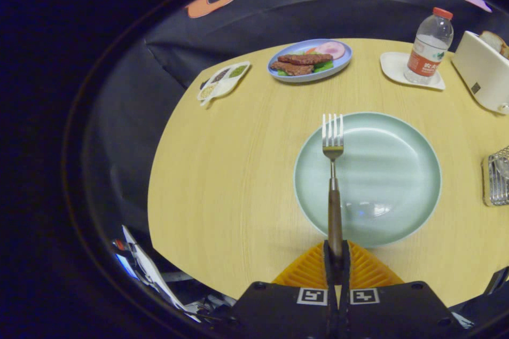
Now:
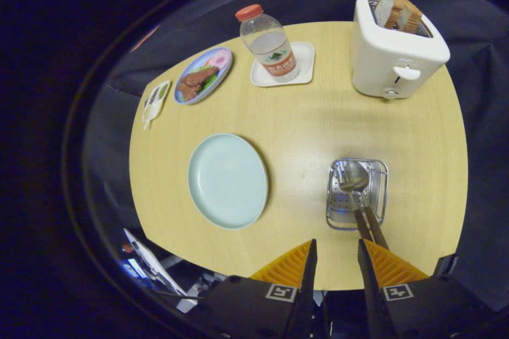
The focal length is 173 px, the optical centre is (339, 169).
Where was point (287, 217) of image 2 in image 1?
[447, 223]
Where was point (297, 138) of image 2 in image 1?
[450, 136]
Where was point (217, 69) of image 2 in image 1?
[331, 57]
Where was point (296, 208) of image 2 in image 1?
[456, 210]
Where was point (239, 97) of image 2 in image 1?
[372, 87]
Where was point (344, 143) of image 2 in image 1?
[483, 146]
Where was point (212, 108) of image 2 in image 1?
[332, 91]
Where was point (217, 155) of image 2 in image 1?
[351, 141]
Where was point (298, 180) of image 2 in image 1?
[458, 178]
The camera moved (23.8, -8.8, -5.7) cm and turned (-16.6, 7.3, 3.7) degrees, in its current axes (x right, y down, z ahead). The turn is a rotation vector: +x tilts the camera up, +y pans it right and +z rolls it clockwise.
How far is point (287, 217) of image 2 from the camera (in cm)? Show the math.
Match in image 1: (447, 223)
Lens distortion: too large to triangulate
Depth: about 30.6 cm
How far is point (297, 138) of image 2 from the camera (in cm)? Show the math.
Match in image 1: (450, 136)
Lens distortion: too large to triangulate
Depth: about 30.7 cm
